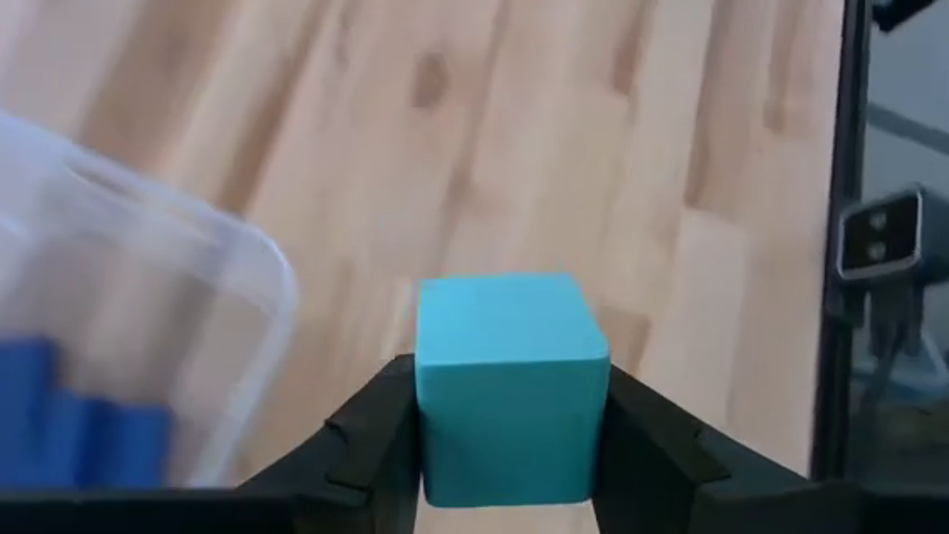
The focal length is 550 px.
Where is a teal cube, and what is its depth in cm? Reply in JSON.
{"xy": [509, 341], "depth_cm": 8.5}
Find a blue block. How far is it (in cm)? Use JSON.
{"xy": [17, 363], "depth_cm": 21.0}
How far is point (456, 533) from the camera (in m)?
0.250
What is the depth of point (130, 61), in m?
0.267
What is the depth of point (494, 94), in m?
0.304
